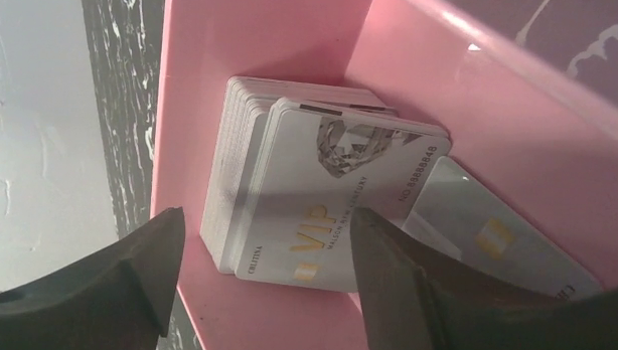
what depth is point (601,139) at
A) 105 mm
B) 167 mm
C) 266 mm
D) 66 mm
A

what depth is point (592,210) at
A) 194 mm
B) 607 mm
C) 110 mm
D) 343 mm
C

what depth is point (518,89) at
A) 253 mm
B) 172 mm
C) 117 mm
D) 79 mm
C

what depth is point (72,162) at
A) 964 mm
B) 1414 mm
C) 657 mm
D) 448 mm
C

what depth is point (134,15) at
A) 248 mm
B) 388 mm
B

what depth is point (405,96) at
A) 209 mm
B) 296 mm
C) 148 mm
C

